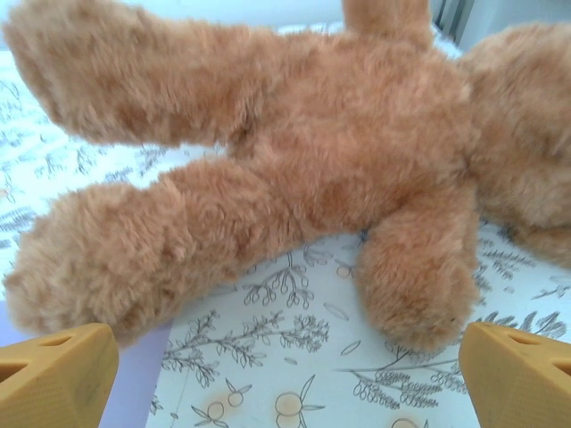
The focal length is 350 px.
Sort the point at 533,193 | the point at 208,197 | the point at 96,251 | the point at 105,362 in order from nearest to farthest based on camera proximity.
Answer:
the point at 105,362 → the point at 96,251 → the point at 208,197 → the point at 533,193

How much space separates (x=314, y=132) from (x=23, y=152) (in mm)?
230

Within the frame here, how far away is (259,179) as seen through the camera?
0.155 metres

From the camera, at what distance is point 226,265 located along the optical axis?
0.499 ft

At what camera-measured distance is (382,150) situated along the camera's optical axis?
157mm

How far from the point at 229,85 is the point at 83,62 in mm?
59

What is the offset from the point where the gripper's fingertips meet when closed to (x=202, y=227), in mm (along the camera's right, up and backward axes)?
(-34, 28, -46)

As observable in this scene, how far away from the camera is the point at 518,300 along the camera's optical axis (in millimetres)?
177

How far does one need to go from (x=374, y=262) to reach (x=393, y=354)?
43 millimetres

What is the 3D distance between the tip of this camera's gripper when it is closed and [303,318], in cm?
8.0

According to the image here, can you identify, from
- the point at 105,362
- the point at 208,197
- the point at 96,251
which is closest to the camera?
the point at 105,362

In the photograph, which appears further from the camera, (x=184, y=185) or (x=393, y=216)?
(x=393, y=216)

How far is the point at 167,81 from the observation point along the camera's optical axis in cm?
15.4

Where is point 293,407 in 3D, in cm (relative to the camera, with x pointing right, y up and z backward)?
(0.3, -8.1, -14.7)

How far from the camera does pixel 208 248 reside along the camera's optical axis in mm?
142

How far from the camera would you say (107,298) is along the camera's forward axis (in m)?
0.117

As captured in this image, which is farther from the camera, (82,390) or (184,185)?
(184,185)

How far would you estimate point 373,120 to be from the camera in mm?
157

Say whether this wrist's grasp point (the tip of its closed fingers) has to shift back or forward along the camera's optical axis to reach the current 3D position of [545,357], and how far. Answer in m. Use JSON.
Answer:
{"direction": "back", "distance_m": 0.022}

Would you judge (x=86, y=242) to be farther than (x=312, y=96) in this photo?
No

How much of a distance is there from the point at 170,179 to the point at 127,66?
51mm

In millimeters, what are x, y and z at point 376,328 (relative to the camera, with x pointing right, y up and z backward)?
(43, -55, -168)

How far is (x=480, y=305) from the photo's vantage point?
175 mm

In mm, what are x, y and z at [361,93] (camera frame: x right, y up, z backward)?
(34, 55, -159)

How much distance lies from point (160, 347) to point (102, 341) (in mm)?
83

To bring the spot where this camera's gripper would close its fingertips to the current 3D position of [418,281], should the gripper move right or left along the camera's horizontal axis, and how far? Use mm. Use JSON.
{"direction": "right", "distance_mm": 54}
